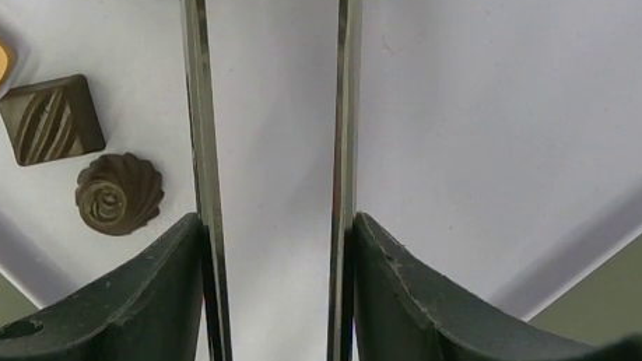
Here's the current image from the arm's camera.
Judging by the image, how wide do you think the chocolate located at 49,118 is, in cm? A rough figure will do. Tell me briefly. Approximately 3cm.
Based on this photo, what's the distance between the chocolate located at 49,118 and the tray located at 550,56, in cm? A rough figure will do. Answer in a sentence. I'd say 17cm.
